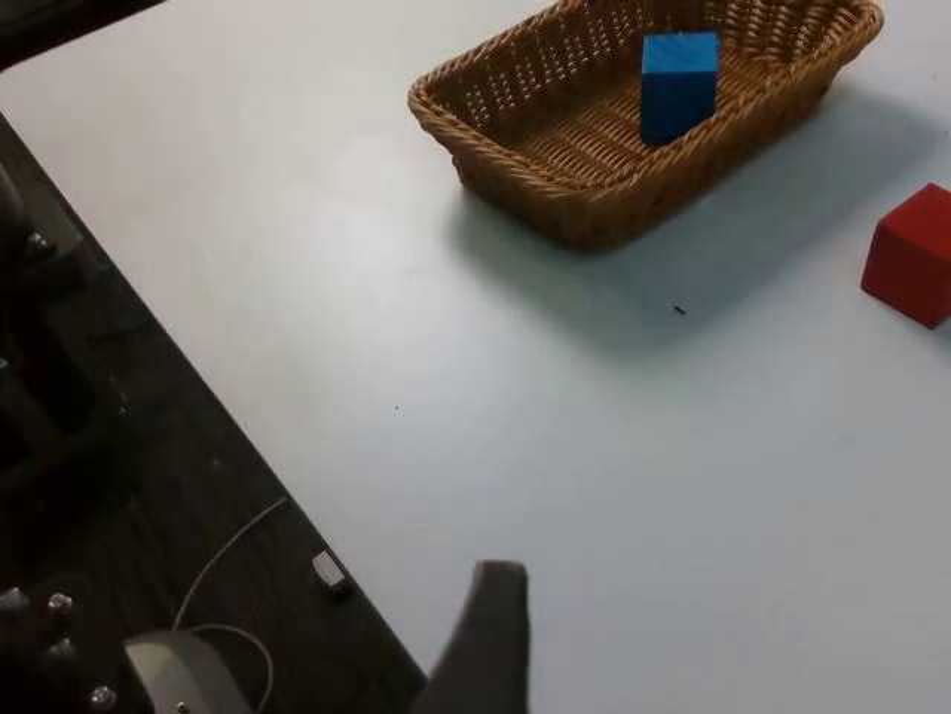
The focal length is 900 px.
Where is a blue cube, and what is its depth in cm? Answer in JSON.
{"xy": [681, 63], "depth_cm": 60.6}
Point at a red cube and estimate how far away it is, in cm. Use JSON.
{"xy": [910, 253], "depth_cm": 49.7}
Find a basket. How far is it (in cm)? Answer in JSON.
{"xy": [532, 112], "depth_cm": 68.2}
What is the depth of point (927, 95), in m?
0.663
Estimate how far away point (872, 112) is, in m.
0.657
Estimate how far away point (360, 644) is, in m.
1.309
